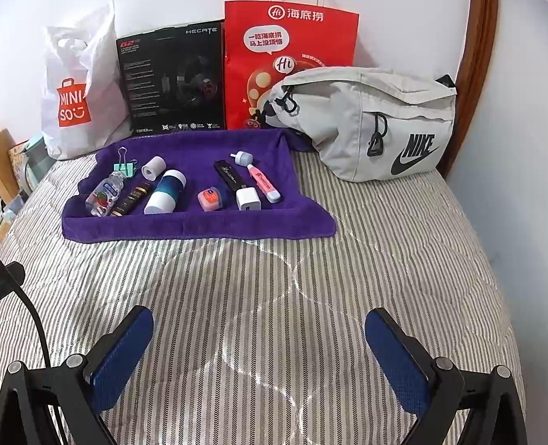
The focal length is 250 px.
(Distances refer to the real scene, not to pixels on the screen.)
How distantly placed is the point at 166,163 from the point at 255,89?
0.204 meters

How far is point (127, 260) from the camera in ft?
0.880

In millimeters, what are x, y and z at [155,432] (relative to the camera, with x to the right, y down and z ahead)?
(-104, 187, 143)

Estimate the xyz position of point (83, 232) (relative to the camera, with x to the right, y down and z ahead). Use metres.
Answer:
(-0.257, 0.010, 0.264)

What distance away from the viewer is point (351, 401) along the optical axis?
179mm

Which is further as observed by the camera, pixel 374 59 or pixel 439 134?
pixel 374 59

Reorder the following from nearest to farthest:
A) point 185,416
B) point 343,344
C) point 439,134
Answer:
1. point 185,416
2. point 343,344
3. point 439,134

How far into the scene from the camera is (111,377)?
0.193ft

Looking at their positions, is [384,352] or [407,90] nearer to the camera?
[384,352]

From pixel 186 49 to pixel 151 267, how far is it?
374 millimetres

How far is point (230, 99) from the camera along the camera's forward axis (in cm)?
42.0

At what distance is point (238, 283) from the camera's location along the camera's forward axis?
0.859 ft

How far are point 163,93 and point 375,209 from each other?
438 millimetres

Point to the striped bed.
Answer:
[295, 305]

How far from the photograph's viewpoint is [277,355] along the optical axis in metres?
0.210

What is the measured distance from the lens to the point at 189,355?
0.661 ft

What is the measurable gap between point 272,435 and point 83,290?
10.53 inches

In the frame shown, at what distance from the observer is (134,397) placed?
16.3 centimetres
